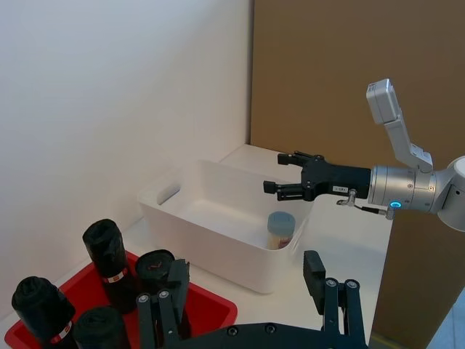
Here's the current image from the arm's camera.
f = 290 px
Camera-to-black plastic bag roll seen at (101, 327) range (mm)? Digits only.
257

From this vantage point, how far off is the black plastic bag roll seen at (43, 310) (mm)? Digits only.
298

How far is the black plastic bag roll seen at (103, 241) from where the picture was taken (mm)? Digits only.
360

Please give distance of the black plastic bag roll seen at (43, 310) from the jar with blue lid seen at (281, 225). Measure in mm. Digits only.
351

